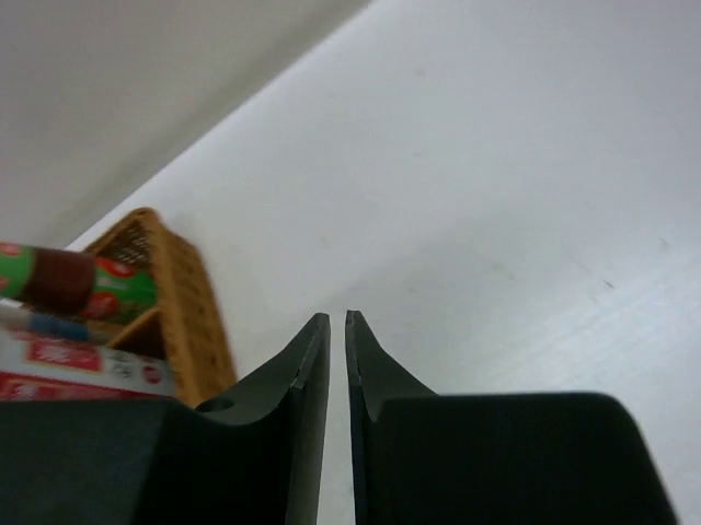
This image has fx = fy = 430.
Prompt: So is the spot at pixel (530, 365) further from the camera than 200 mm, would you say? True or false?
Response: true

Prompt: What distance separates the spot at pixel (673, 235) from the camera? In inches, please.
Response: 9.8 in

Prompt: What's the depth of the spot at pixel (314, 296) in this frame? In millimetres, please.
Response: 354 mm

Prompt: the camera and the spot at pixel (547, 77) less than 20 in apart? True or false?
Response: true

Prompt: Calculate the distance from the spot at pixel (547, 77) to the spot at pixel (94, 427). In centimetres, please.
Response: 38.1 cm

